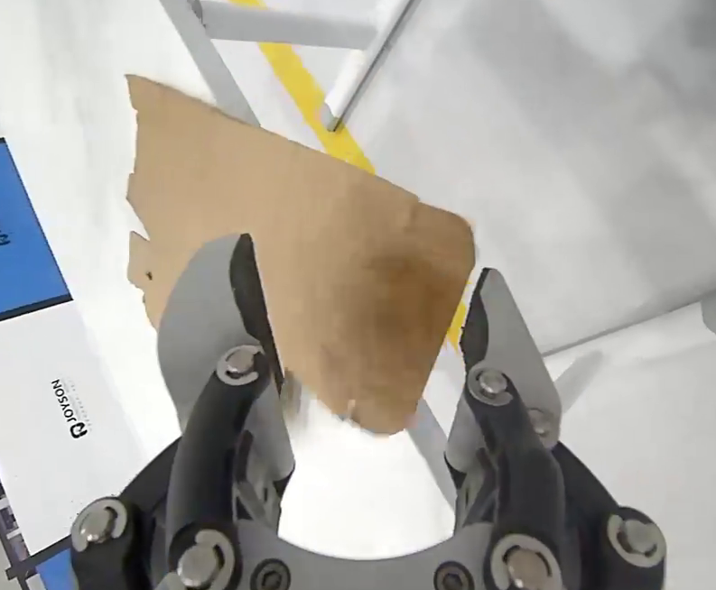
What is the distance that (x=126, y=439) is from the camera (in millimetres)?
2732

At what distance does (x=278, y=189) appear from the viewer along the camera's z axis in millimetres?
158

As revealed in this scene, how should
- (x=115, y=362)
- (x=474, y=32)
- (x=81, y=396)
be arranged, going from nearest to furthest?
(x=115, y=362) < (x=474, y=32) < (x=81, y=396)

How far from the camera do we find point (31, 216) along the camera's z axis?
10.055ft

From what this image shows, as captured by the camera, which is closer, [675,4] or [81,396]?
[675,4]

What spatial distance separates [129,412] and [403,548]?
1.695 feet

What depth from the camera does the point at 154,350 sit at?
377mm

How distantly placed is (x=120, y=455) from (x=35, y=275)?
1374 millimetres

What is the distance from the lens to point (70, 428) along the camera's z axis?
2.605 meters

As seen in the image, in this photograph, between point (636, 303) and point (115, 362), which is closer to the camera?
point (115, 362)

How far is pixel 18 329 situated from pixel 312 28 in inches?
114.82

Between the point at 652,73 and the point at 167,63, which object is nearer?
the point at 167,63

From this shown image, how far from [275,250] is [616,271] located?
754mm

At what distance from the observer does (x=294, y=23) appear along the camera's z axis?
2.520ft

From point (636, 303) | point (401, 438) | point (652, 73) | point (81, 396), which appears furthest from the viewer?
point (81, 396)

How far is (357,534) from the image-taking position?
0.212 metres

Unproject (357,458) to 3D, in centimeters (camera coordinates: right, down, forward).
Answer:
(0.0, 7.2, 19.2)

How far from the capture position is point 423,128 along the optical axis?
947 millimetres

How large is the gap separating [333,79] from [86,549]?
127.3cm

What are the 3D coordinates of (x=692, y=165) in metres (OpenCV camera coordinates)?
(0.500, -0.193, 0.618)

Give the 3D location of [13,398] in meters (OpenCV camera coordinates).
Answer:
(-2.069, 0.621, 2.525)

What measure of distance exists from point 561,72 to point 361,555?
799 mm

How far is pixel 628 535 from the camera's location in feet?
0.222
